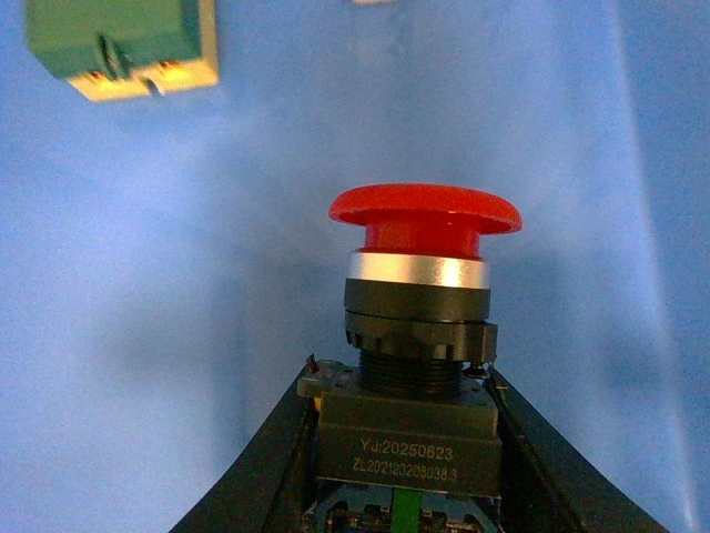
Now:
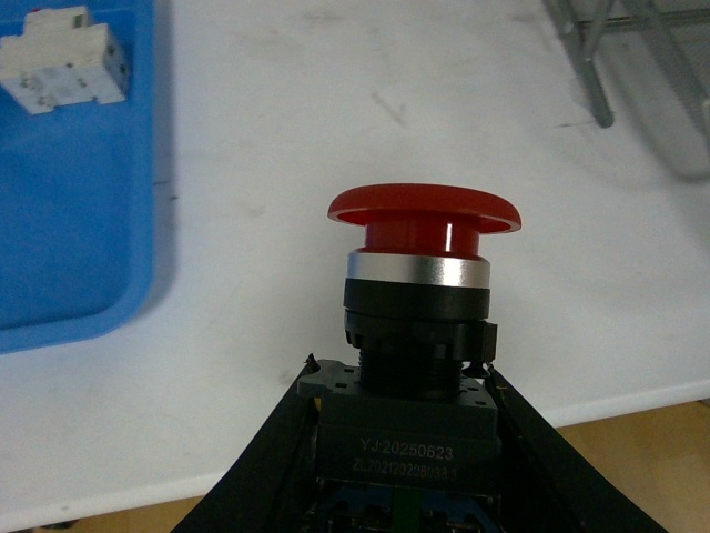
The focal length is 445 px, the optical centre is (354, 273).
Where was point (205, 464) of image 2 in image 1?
out of view
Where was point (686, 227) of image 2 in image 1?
out of view
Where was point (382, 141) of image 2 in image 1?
[599, 218]
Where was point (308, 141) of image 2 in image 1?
hidden
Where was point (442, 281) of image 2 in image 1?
moved
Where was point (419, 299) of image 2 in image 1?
moved
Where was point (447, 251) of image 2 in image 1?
moved
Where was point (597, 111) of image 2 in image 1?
out of view
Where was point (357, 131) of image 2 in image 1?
[536, 180]
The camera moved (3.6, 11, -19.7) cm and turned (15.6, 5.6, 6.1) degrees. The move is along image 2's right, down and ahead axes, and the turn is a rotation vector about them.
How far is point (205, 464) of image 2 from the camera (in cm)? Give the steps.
Same point in image 1: out of view, so can't triangulate
Depth: about 24.5 cm
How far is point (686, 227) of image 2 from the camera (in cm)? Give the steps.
Same point in image 1: out of view, so can't triangulate
Depth: about 30.6 cm
